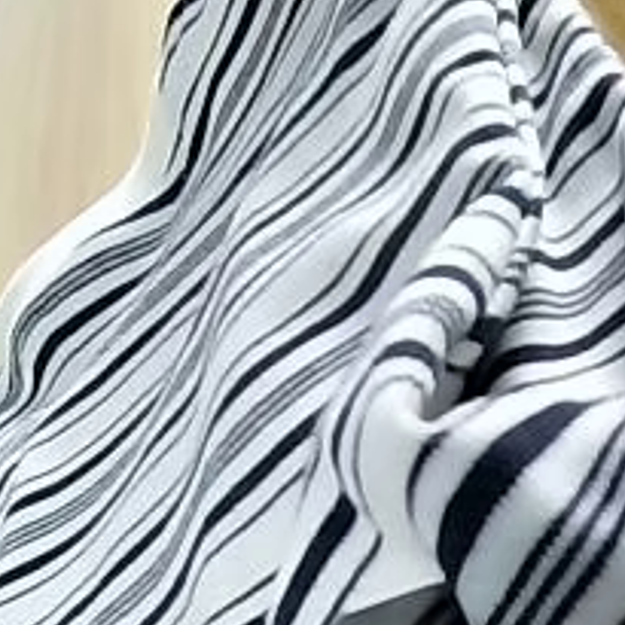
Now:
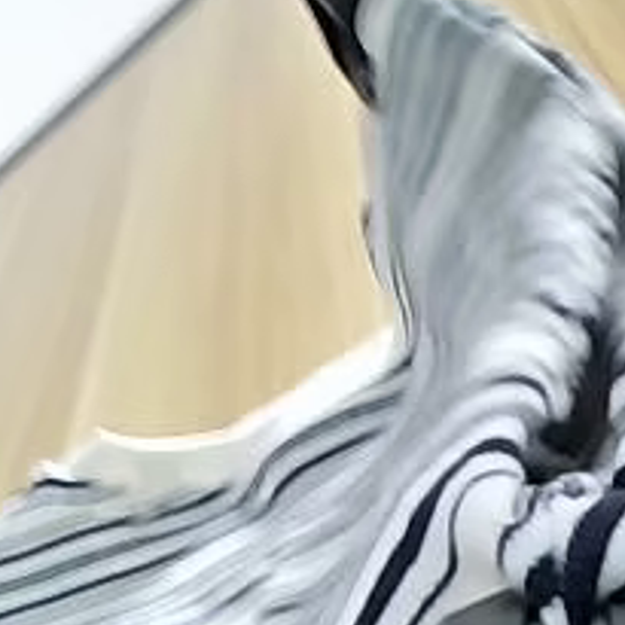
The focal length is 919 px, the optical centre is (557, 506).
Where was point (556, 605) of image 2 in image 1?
moved
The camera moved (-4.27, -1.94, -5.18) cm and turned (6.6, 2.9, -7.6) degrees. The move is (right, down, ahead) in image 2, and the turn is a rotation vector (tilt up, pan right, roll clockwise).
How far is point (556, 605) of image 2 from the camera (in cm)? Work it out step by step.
Same point in image 1: it moved, so can't triangulate
Depth: about 8.4 cm
